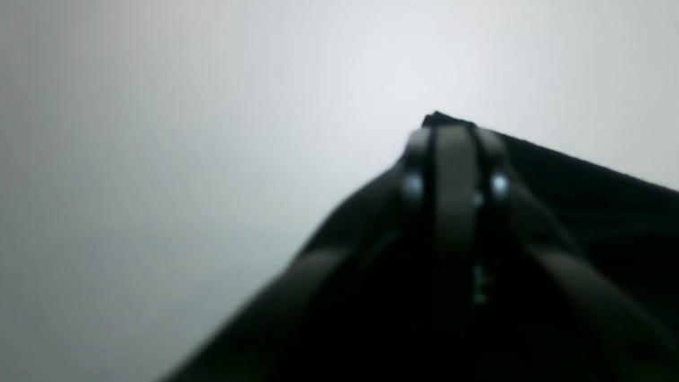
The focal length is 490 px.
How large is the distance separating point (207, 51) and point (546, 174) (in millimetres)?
134

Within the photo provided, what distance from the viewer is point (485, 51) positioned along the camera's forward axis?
18.6 cm

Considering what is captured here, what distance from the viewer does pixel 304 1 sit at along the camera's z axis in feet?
0.648

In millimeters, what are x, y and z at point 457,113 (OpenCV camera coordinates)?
(45, -30, 181)

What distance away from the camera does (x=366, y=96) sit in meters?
0.186

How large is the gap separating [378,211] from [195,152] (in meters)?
0.109

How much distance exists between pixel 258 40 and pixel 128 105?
0.171 feet

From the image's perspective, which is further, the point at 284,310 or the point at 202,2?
the point at 202,2

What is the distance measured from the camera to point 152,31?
20.2cm

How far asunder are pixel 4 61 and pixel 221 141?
8.6 centimetres

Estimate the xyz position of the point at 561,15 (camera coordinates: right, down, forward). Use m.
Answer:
(0.090, -0.072, 0.185)

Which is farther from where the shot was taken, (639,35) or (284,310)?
(639,35)

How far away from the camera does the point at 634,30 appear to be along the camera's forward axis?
0.594 feet

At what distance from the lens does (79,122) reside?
0.196m

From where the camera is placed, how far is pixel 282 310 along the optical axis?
0.242 feet

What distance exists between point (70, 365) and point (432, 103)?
0.149 meters

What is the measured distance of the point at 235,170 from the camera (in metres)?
0.185

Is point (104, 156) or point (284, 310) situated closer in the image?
point (284, 310)

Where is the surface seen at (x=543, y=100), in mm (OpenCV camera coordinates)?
(79, -36, 179)

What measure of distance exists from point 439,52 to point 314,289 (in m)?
0.136

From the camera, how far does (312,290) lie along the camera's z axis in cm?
7.7
